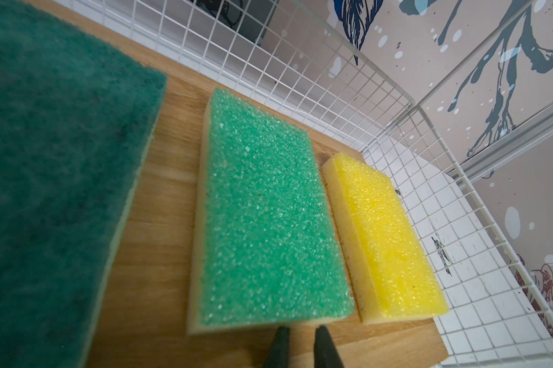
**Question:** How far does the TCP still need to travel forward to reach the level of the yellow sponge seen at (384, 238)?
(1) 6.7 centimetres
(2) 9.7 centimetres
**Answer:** 1

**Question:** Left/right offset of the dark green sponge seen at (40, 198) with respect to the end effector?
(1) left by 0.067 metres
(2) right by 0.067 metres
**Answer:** 1

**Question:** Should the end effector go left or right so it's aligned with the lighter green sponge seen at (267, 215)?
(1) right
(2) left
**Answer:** 2

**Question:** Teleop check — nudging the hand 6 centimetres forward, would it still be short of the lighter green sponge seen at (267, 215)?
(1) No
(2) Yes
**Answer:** 1

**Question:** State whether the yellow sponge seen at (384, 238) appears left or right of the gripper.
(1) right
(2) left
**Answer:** 1

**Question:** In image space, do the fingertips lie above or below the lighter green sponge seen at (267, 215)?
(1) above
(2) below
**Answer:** 2

